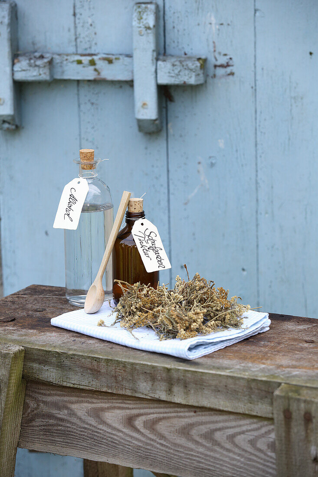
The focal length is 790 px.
Tell me the distance from the camera to the dried herb bunch. (Unit: metres) Return JSON. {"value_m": 1.13}
Distance between the white tea towel at (x=152, y=339) and the dried herb bunch at (x=178, y=308) please
(Unit: metres) Return JSON. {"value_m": 0.06}
Tell me which of pixel (x=254, y=195) and the amber glass bottle at (x=129, y=253) sits nearer to the lens. Return JSON. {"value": "amber glass bottle at (x=129, y=253)"}
Which sits further from the lens, pixel (x=177, y=234) or the white tea towel? Return JSON. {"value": "pixel (x=177, y=234)"}
Looking at this photo, what's the depth of the clear glass bottle at (x=88, y=235)? (Unit: metres) Return JSON. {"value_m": 1.31}
